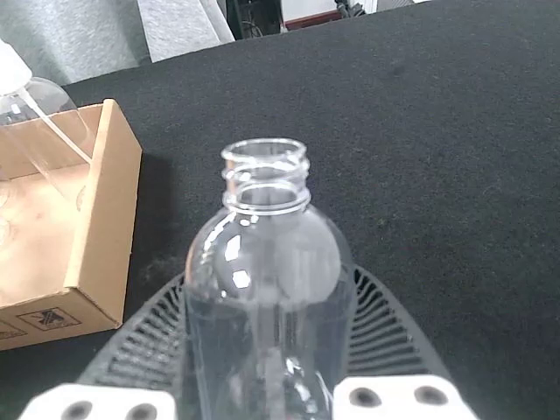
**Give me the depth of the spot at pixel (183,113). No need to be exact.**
I'd estimate 13 inches.

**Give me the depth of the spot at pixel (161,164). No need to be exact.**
I'd estimate 12 inches.

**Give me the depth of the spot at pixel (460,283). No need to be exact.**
I'd estimate 8 inches.

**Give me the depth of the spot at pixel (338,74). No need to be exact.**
I'd estimate 12 inches.

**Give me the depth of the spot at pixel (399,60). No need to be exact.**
I'd estimate 12 inches.

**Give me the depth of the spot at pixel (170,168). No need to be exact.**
I'd estimate 11 inches.

